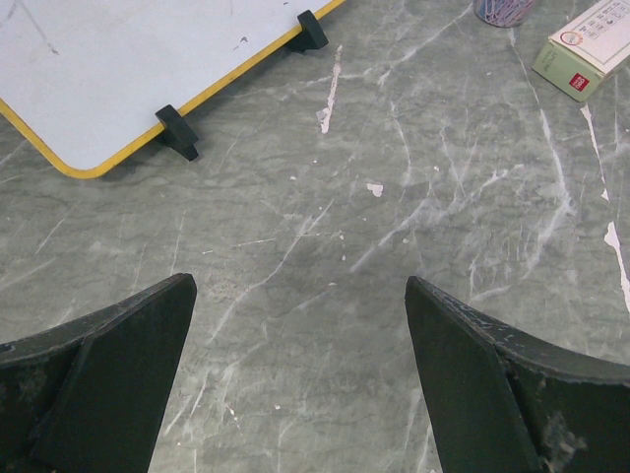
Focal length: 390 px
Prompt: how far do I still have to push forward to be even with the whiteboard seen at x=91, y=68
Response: 170 millimetres.

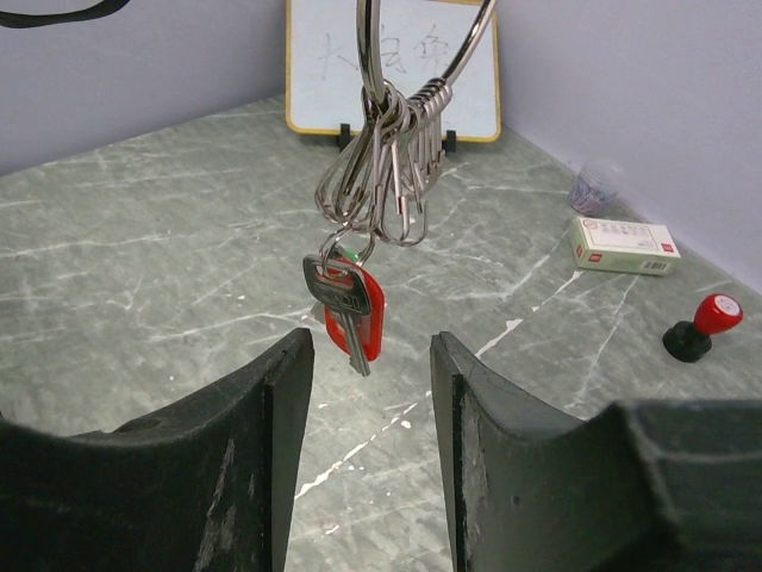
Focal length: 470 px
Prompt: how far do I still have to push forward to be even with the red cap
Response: 175 millimetres.

